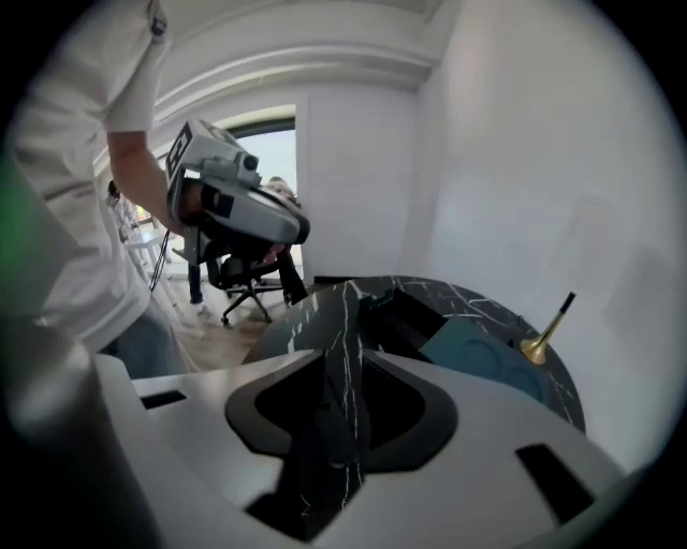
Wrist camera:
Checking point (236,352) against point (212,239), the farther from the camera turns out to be point (236,352).
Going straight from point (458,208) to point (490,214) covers 0.22 m.
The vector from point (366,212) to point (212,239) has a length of 1.40 m.
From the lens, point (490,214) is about 0.52 m away.
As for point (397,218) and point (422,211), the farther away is point (397,218).
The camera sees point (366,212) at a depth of 1.40 m.
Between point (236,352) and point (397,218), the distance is 1.75 m.
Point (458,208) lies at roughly 0.72 m from the camera.
